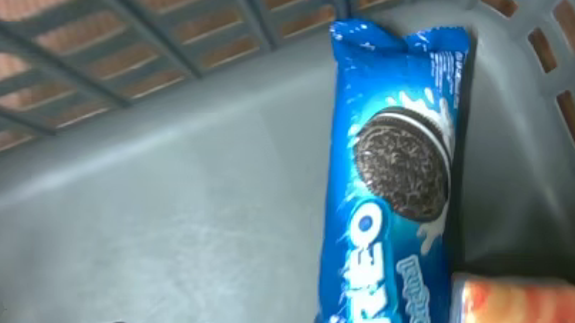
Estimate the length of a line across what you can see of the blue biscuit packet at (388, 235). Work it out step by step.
Real size: about 5.0 cm
Edges: (324, 231), (442, 239)
Apparent size = sqrt((442 - 324)^2 + (239 - 231)^2) = 118 px
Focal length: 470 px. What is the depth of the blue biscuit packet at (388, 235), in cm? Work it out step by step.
Distance from the camera = focal length * real size / apparent size = 470 * 5.0 / 118 = 19.9 cm
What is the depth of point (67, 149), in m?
0.221
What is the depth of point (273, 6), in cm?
17.8
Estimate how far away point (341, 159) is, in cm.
19.6
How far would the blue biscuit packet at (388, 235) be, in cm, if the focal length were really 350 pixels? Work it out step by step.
Distance from the camera = focal length * real size / apparent size = 350 * 5.0 / 118 = 14.8 cm
